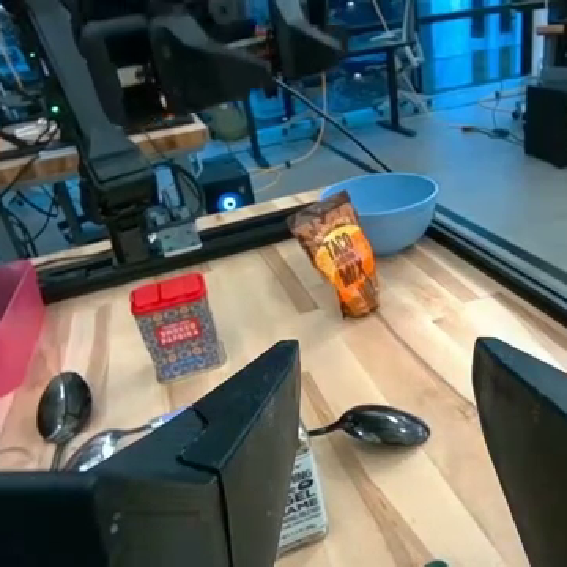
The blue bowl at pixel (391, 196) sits 70.2 centimeters from the camera.
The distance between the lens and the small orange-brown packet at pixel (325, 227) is 51.0 centimeters.
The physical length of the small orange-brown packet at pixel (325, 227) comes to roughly 12.2 centimeters.
